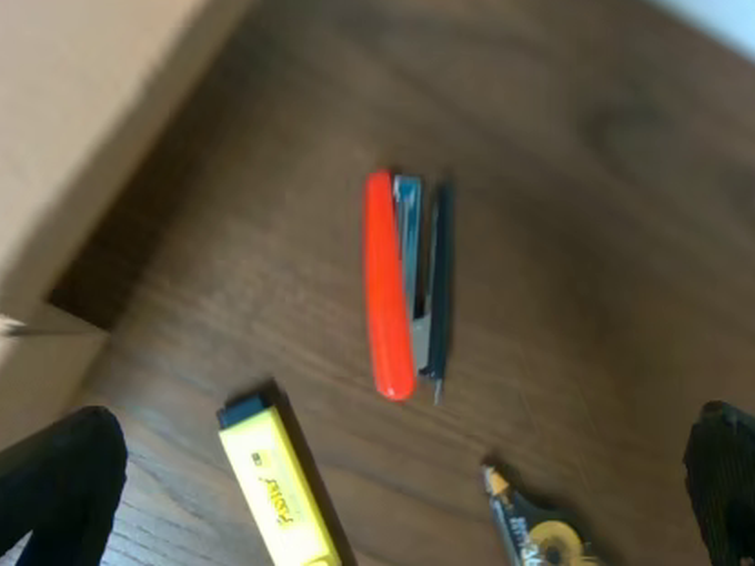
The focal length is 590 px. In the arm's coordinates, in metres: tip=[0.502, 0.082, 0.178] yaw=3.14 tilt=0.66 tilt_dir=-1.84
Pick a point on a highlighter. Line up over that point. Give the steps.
Highlighter: at (259, 448)
Spot straight below the gripper: (316, 392)
Offset right in the image ≈ -0.024 m
Offset up in the image ≈ -0.022 m
Image right, in the arm's axes = (cos(yaw), sin(yaw)) = (cos(3.14), sin(3.14)) = (-1.000, 0.002)
Image up, in the arm's axes = (-sin(yaw), cos(yaw)) = (-0.002, -1.000)
Move = offset right × image right + offset up × image up = -0.024 × (-1.000, 0.002) + (-0.022) × (-0.002, -1.000) = (0.024, 0.022) m
New position = tip + move = (0.502, 0.082) + (0.024, 0.022) = (0.526, 0.104) m
Distance to move = √(0.024² + 0.022²) = 0.033 m
Lined up before the move (within 0.02 m)? 0.033 ≥ 0.02, so no
